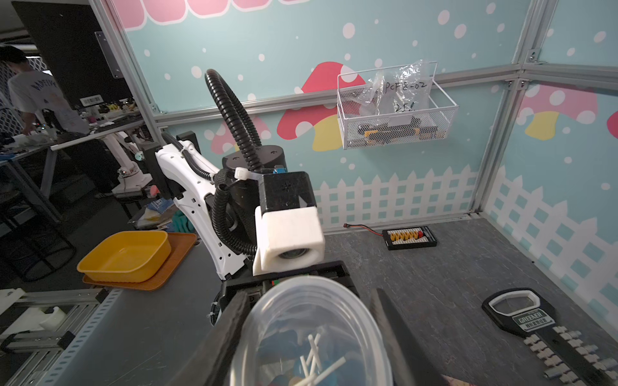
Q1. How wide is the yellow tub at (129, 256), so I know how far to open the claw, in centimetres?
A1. 25.6 centimetres

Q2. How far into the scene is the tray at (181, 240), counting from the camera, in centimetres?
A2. 80.4 centimetres

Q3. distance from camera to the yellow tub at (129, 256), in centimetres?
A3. 76.2 centimetres

